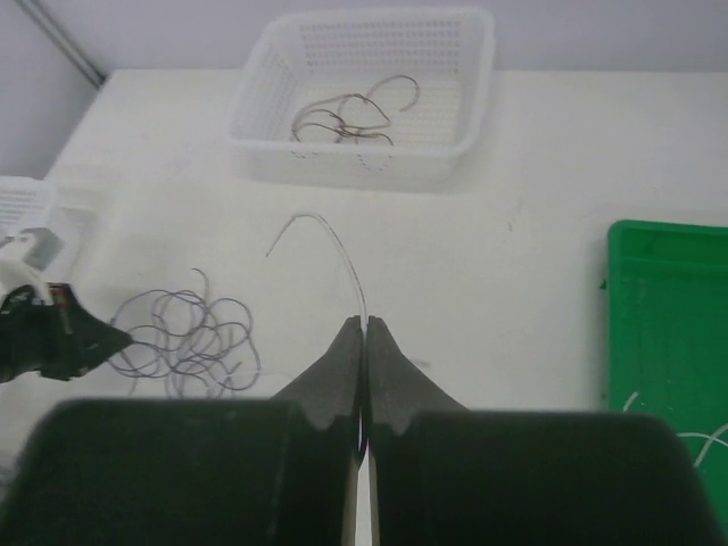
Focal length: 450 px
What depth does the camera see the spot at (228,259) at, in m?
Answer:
The depth is 0.634 m.
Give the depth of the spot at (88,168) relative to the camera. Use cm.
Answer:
78.2 cm.
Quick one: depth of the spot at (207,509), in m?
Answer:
It's 0.030 m away.
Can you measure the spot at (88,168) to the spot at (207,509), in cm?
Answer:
Best guess: 91.9 cm.
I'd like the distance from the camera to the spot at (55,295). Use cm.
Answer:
Somewhere near 43.3 cm.
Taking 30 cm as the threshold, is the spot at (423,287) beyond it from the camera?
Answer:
yes
